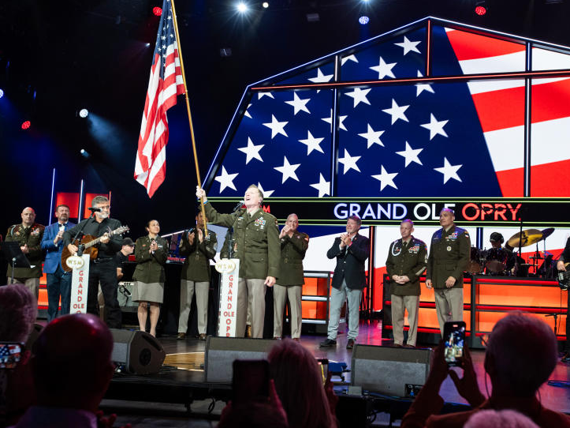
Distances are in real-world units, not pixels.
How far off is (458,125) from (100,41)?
7933 mm

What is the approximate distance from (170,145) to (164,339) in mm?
5549

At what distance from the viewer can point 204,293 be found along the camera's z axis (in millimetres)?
8917

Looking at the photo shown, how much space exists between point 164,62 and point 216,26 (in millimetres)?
5825

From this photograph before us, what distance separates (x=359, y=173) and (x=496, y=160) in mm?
2585

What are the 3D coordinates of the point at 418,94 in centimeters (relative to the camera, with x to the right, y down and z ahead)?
(261, -234, 1174)

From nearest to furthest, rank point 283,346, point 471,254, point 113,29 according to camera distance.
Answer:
1. point 283,346
2. point 471,254
3. point 113,29

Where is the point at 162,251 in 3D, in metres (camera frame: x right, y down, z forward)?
(-1.77, 0.54, 8.80)

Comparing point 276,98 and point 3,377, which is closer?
point 3,377

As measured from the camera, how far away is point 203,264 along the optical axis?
890cm

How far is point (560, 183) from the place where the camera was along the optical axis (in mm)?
10666

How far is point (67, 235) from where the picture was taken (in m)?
7.89

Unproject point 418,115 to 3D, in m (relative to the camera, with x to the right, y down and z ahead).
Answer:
(2.60, -1.92, 11.69)

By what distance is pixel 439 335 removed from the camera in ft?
28.0

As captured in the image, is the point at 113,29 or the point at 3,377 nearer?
the point at 3,377

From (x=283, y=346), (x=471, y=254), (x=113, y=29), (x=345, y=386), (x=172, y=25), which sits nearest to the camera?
(x=283, y=346)

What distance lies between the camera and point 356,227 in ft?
27.6

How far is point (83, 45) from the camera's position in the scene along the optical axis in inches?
529

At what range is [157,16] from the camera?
12.8 m

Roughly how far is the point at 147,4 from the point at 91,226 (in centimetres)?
668

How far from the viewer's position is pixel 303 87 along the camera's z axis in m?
12.3

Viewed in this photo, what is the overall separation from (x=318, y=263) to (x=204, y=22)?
572 cm

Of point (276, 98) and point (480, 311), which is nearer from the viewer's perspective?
point (480, 311)
